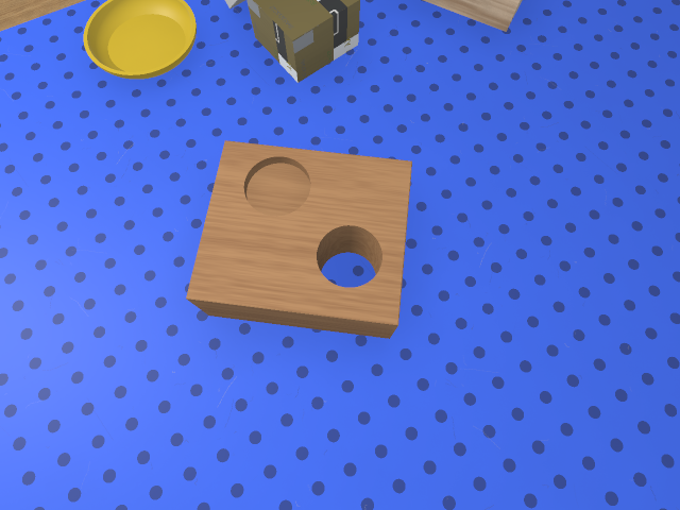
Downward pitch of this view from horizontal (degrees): 71°
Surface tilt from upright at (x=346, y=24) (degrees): 0°
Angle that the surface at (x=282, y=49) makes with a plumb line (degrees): 0°
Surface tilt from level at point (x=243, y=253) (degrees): 0°
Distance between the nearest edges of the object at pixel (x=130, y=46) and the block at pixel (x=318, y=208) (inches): 4in
